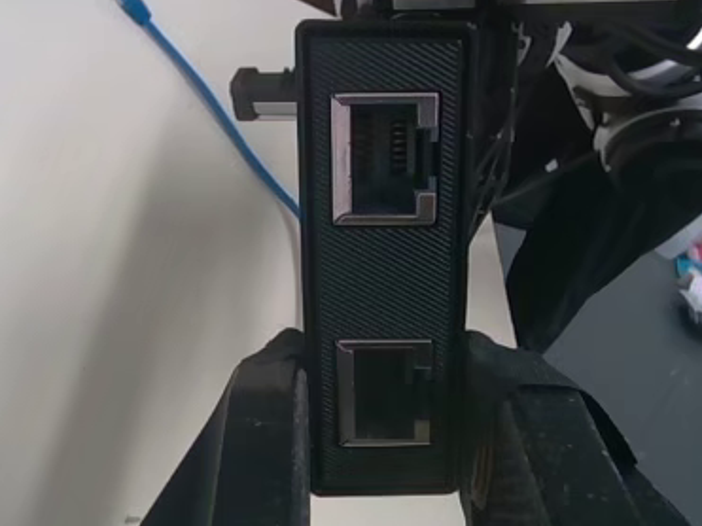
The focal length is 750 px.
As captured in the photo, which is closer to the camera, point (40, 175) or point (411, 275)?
point (411, 275)

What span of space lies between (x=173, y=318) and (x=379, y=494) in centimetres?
20.8

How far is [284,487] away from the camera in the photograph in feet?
0.214

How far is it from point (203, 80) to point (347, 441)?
0.390 meters

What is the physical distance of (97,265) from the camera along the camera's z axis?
294mm

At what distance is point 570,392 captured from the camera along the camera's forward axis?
0.077 metres

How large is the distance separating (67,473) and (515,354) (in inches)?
7.03

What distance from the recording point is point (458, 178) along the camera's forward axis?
3.67 inches

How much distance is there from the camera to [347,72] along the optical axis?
0.300 ft

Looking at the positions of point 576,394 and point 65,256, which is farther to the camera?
point 65,256

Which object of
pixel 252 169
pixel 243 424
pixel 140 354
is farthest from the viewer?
pixel 252 169

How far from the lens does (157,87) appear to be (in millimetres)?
421

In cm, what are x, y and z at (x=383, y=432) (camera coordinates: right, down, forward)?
(0.4, 2.2, 9.5)

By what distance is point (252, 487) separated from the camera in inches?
2.56

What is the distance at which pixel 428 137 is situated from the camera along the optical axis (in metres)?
0.093

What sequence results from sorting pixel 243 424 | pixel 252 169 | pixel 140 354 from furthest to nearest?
pixel 252 169, pixel 140 354, pixel 243 424

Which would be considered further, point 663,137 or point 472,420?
point 663,137

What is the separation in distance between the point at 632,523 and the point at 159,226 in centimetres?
29.2

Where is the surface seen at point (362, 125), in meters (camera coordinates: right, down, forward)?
(0.001, -0.017, 0.093)

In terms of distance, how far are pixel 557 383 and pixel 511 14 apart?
0.325 ft

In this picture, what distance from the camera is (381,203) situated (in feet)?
0.306

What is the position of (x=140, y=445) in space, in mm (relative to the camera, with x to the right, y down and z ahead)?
(-70, 61, 242)

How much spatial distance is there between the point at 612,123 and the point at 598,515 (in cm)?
33.2
